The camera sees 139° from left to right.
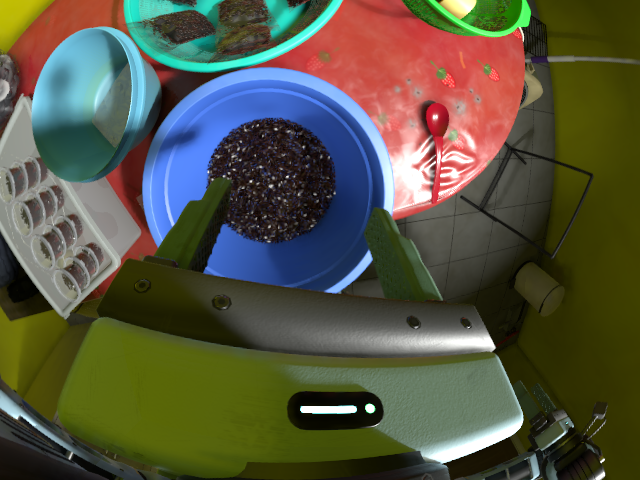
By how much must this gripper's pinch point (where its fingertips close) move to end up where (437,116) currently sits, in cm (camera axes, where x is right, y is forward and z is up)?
(20.6, 22.5, 18.7)

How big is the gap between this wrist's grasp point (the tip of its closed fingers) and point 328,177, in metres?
0.27

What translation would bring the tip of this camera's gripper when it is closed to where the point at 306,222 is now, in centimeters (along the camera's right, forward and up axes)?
(-1.1, 27.5, 0.9)

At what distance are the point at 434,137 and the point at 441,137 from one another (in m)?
0.01

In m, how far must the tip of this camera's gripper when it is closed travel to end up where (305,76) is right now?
0.17

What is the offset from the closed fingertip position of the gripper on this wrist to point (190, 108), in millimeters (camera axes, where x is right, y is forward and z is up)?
(-129, 84, 122)

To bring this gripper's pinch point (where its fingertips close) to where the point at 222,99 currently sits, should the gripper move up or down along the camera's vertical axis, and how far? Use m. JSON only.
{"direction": "up", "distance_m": 0.141}

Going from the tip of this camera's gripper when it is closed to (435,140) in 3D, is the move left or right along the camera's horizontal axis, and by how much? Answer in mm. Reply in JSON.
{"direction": "right", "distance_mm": 200}

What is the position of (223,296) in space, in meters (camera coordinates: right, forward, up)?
(-0.023, 0.058, -0.013)

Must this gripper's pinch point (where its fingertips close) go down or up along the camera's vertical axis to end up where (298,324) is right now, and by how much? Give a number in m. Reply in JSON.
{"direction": "down", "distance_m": 0.038}

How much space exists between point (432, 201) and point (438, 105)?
17.1 cm

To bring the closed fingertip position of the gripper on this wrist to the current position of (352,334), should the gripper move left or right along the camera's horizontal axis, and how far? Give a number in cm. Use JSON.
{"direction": "right", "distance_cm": 1.8}

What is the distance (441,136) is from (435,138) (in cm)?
1.3

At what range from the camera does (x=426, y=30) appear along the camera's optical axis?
311 millimetres

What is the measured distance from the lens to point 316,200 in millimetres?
414

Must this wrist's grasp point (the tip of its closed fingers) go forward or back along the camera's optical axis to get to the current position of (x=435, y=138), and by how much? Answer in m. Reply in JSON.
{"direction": "forward", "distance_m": 0.230}

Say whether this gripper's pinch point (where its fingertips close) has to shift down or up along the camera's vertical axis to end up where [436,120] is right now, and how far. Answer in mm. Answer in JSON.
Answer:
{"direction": "up", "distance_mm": 181}

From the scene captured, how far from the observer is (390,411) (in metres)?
0.04

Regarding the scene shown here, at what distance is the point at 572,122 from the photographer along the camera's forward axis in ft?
3.06

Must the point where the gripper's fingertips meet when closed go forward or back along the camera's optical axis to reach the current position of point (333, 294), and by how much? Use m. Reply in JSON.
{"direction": "back", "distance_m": 0.082}
